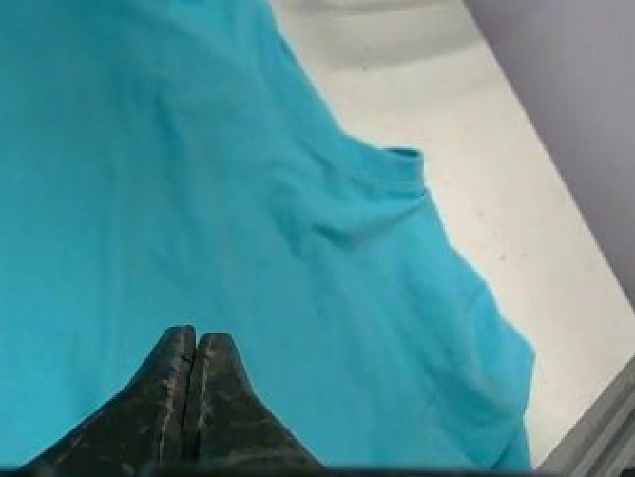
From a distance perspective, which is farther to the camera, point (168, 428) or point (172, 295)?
point (172, 295)

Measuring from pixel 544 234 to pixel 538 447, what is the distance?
0.185 meters

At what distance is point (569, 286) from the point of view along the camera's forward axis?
0.628 metres

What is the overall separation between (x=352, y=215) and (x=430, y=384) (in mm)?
111

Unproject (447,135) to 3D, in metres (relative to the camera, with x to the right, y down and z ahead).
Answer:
(0.098, -0.079, 0.593)

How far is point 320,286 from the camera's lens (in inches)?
16.93

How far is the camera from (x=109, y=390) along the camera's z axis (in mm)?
320

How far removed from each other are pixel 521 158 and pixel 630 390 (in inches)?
8.39

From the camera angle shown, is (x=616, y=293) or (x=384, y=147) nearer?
(x=384, y=147)

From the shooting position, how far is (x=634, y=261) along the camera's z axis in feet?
2.388

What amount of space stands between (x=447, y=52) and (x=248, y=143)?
273mm

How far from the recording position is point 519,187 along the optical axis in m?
0.634

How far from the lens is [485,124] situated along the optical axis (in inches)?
25.09

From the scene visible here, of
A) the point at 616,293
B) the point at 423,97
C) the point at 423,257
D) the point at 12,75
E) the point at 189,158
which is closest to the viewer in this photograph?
the point at 12,75

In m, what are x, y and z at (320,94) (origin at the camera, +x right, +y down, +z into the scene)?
(0.001, -0.096, 0.507)

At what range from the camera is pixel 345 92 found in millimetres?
526

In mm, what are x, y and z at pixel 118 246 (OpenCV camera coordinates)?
(-96, 4, 352)

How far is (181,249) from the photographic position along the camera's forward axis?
1.234 ft

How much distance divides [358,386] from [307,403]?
4.1 centimetres

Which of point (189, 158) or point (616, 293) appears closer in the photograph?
point (189, 158)

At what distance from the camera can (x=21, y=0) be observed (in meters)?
0.367

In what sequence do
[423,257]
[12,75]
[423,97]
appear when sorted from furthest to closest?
1. [423,97]
2. [423,257]
3. [12,75]
